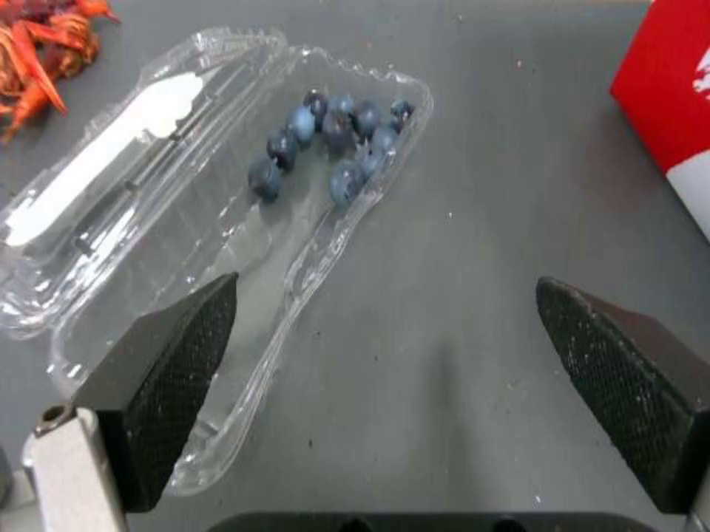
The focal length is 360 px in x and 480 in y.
(1) Find the distance between the open takeout container at (222, 222) and the camera. Answer in a sentence.
Solution: In this image, the depth of the open takeout container at (222, 222) is roughly 21.1 cm.
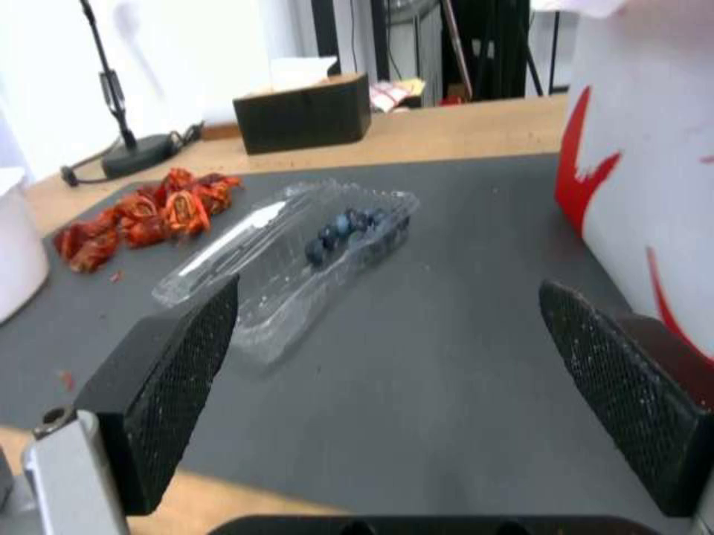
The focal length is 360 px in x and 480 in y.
(2) Find the distance between the container at (298, 249) and the camera. Answer in a sentence.
Solution: In this image, the depth of the container at (298, 249) is roughly 38.8 cm.
